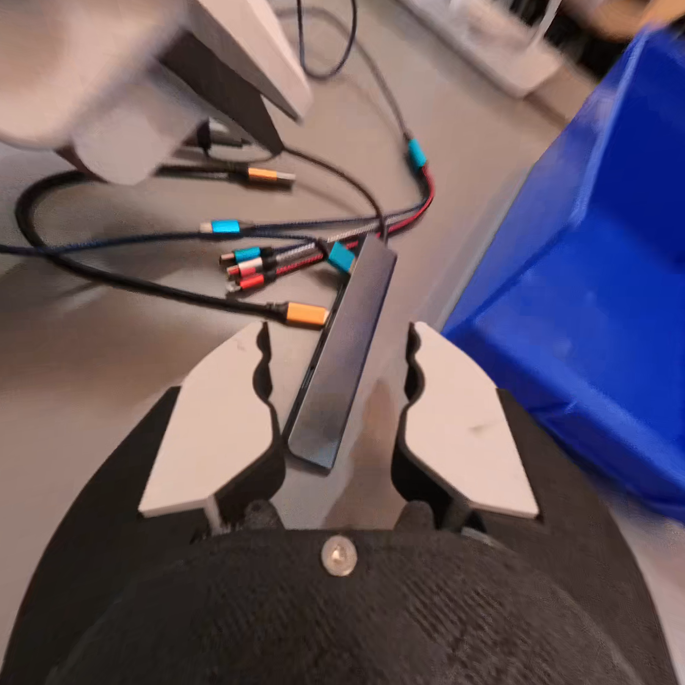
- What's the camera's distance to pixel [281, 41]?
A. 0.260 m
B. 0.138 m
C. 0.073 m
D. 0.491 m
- C.
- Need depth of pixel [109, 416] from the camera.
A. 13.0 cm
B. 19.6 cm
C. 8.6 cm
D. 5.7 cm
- A.
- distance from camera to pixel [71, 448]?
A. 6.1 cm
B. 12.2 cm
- B.
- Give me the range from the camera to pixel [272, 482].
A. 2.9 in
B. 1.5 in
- A.
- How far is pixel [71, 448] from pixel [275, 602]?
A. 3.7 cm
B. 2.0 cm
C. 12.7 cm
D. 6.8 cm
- C.
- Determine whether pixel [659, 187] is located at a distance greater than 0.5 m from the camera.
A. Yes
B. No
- B.
